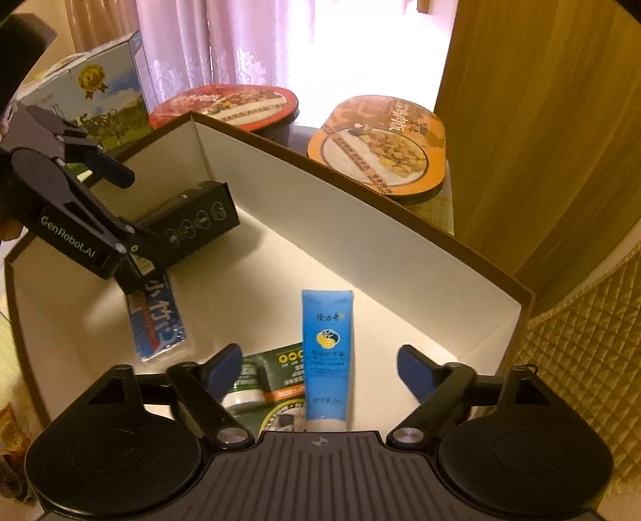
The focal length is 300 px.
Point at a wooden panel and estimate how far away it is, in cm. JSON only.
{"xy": [540, 120], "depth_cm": 30.2}
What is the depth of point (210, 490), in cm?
4.0
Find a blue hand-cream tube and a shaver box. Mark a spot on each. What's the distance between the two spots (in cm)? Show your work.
Blue hand-cream tube: pixel (327, 353), depth ≈ 23.2 cm
Shaver box: pixel (192, 224), depth ≈ 24.4 cm
Difference across the image ≈ 15.9 cm
Depth difference = 24.4 - 23.2 = 1.2 cm
Total distance = √(difference across the image² + depth difference²) = √(15.9² + 1.2²) = 15.9 cm
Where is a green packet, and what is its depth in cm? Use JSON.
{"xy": [284, 380], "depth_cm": 23.3}
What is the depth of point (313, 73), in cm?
102.8
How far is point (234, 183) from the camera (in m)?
0.30
